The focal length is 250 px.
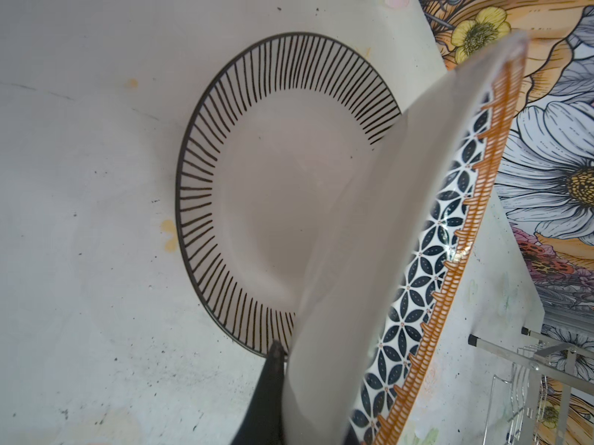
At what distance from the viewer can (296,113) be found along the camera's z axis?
19.1cm

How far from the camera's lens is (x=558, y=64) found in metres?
0.268

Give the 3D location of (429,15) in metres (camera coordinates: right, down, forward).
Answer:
(0.156, -0.228, 0.287)

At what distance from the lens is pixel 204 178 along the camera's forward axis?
15.8 cm

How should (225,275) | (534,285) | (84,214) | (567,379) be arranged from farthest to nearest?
1. (534,285)
2. (567,379)
3. (225,275)
4. (84,214)

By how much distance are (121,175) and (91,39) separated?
64mm

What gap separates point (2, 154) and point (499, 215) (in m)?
0.624

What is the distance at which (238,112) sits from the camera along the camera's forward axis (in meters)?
0.165

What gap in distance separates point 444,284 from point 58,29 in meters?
0.268

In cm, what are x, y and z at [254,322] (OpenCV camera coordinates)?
(-3.1, 6.8, 18.4)

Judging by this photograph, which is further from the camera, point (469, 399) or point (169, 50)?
point (469, 399)

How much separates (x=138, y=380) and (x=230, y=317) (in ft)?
0.194

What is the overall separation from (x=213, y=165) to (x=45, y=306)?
0.352 ft

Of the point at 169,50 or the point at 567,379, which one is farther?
the point at 567,379

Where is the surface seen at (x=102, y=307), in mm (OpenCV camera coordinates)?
(-105, 43, 136)

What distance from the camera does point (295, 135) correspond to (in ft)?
0.632

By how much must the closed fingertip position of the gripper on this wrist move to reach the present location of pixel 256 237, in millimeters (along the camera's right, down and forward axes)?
(-29, -38, 87)

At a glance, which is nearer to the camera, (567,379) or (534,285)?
(567,379)

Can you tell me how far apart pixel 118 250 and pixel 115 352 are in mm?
53

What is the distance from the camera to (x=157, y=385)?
156 mm

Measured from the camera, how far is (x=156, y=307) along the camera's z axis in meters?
0.152

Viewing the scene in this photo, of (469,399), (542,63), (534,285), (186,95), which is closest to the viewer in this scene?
(186,95)

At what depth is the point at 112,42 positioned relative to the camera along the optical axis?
0.128 m

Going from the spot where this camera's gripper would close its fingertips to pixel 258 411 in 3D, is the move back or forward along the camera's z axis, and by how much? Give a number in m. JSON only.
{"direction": "back", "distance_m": 0.031}

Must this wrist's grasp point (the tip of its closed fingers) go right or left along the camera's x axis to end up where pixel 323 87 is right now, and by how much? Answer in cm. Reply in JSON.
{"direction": "right", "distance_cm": 2.2}

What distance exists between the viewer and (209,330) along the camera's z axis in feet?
0.561

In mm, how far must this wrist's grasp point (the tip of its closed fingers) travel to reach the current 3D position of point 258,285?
96
